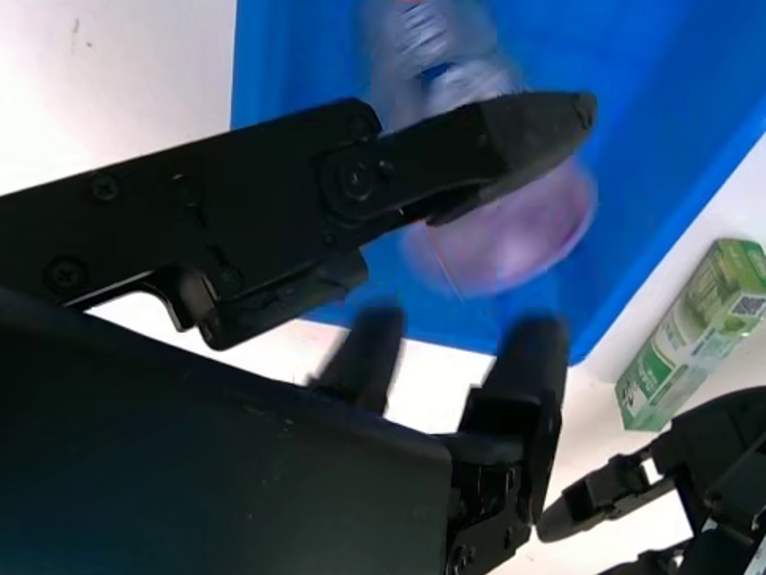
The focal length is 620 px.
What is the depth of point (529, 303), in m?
0.314
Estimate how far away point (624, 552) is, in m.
0.593
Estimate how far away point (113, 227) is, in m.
0.071
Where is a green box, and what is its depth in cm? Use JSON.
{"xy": [735, 289], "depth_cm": 29.4}
